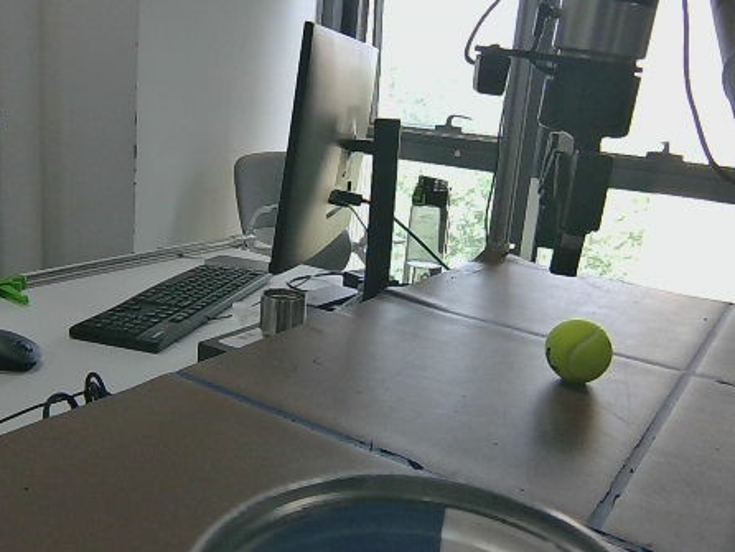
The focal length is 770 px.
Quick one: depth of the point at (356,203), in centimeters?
approximately 125.7 centimeters

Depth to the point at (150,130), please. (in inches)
approximately 88.3 inches

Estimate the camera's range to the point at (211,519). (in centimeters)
approximately 50.0 centimeters

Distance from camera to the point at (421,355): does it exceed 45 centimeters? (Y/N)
Y

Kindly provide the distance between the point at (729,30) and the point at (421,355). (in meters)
approximately 0.449 meters

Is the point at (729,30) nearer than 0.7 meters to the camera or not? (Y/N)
Y

